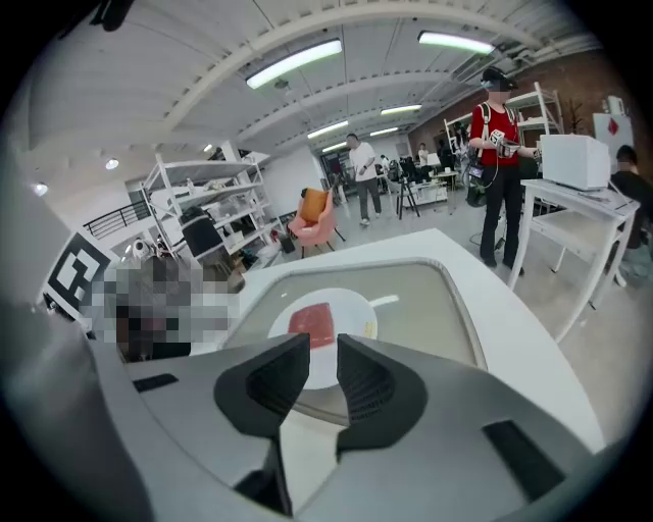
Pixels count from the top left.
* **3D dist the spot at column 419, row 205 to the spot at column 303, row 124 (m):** 3.68
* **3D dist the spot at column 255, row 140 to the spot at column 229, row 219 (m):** 2.94
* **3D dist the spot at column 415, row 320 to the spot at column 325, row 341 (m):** 0.11
